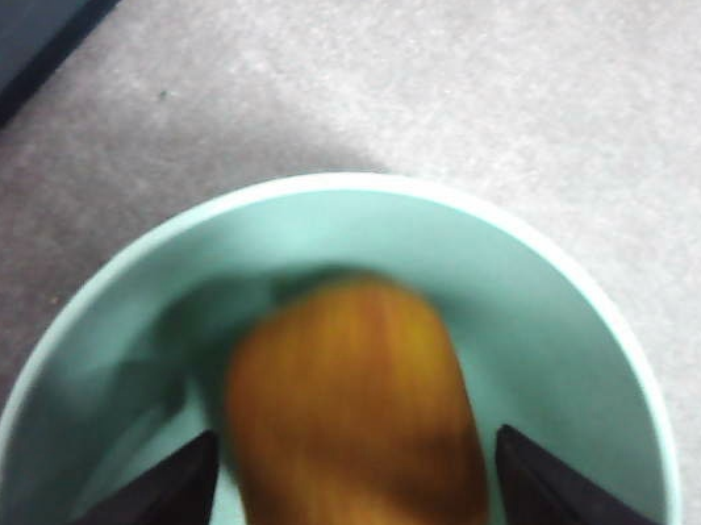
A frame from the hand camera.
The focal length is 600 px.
1. what's the in-plane offset to the smooth bowl at (560, 315) from the tool tip's line
In centimeters, please.
right: 4 cm, up: 3 cm
2. Need to align with the blurred oval fruit at (353, 440): what's my horizontal and vertical correction, in centimeters?
left: 0 cm, up: 1 cm
